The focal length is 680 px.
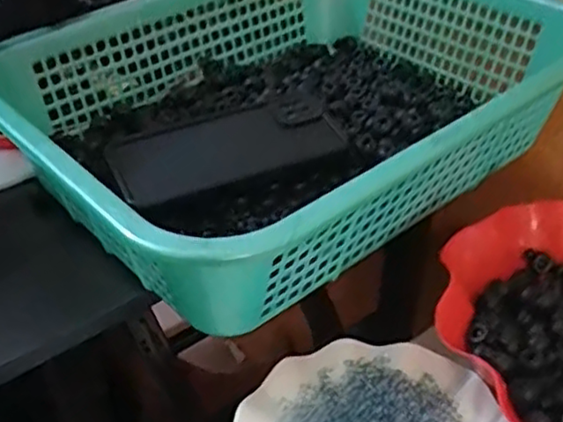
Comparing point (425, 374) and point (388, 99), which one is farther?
point (388, 99)

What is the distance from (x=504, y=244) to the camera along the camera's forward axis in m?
0.539

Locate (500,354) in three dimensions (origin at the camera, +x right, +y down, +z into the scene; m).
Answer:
(0.138, 0.091, 0.438)

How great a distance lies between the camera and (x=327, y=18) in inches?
25.69

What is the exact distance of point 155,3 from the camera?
55.2 cm

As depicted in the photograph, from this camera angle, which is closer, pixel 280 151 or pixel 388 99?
pixel 280 151

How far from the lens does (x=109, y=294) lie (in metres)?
0.435

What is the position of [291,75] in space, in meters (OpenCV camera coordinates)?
(0.008, -0.117, 0.607)

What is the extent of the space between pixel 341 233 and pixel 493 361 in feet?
0.439

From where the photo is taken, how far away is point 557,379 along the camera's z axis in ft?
1.373

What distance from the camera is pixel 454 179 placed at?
467 mm

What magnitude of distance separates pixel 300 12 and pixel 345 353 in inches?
12.99

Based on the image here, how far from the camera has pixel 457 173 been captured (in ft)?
1.532

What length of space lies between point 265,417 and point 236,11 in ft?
1.143

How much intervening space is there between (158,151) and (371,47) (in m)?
0.259

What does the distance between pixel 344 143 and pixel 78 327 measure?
229mm

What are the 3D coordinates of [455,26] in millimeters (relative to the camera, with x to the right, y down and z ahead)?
(147, -156, 608)

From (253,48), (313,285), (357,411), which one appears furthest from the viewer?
(253,48)

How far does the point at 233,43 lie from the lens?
0.614m

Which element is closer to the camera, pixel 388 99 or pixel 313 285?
pixel 313 285

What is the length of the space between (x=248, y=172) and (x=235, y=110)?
75 mm

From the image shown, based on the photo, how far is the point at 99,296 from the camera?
43.5 cm

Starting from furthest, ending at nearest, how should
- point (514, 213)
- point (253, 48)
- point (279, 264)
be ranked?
point (253, 48) → point (514, 213) → point (279, 264)
